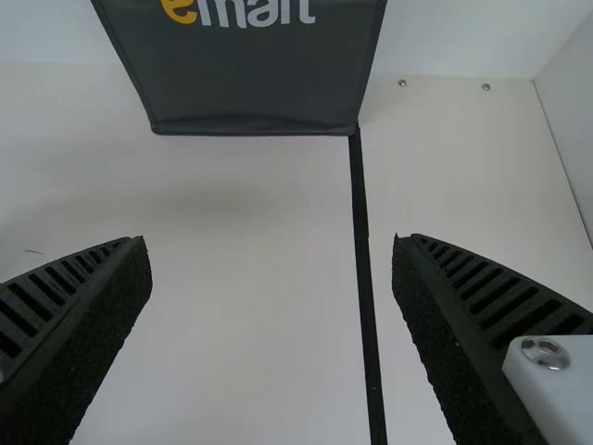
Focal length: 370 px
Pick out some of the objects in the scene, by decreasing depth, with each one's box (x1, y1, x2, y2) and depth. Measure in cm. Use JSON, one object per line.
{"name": "black strap", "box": [348, 125, 387, 445], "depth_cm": 42.7}
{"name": "dark gray fabric bag", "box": [92, 0, 386, 135], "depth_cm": 41.4}

